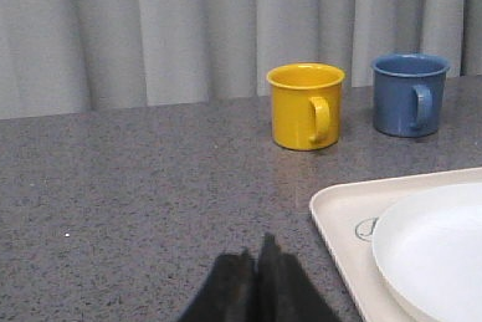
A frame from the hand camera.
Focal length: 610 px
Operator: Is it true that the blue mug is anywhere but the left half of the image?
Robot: Yes
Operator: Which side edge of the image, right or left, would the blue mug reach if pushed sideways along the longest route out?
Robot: Left
